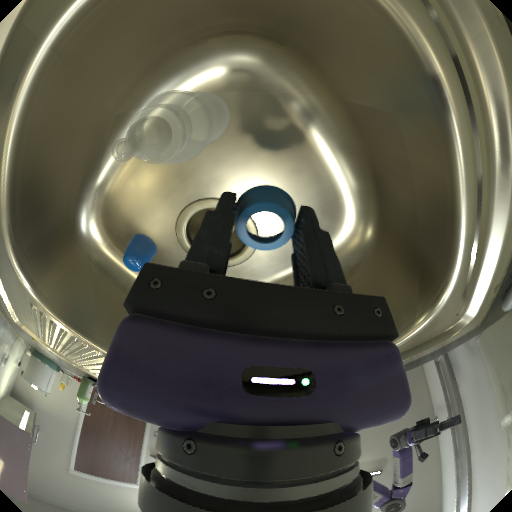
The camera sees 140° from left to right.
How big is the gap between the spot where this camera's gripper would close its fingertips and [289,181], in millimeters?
95

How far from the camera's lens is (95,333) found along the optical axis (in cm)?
24.8

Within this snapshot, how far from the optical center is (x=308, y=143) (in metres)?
0.192

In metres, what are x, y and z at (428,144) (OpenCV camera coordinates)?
(0.090, -0.058, 0.071)

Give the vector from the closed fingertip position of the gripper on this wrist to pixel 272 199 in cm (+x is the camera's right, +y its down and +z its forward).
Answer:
(0.3, -0.6, -2.2)

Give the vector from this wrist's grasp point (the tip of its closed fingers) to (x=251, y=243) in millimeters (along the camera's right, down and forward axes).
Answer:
(-10, 21, -2)

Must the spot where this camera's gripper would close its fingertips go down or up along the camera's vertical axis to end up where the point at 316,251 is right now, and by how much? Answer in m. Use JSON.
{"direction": "down", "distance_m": 0.028}

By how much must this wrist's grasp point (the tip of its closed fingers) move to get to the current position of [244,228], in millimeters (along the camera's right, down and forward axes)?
(-15, 11, -11)

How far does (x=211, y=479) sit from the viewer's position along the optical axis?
0.93 inches

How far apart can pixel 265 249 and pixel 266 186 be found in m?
0.045

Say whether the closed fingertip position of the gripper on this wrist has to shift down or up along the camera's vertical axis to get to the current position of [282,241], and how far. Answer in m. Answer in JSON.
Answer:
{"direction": "down", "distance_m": 0.020}

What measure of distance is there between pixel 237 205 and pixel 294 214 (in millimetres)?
42

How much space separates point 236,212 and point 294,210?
1.66 inches

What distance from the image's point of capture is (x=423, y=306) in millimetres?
151

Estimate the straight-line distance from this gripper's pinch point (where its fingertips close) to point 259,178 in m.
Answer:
0.092

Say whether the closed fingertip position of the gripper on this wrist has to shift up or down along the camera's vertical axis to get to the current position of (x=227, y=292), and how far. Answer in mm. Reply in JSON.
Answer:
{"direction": "down", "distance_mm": 41}

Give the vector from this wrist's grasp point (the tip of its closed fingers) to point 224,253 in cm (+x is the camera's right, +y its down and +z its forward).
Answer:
(-2.1, 2.9, -5.8)

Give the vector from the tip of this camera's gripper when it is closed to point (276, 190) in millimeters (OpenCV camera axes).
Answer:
(7, -15, -12)

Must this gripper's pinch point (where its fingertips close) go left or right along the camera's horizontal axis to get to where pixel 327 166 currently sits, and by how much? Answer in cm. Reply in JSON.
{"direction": "right", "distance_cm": 7.2}

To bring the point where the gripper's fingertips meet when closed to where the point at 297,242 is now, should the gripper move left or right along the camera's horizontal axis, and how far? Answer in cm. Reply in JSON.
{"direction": "right", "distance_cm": 2.1}
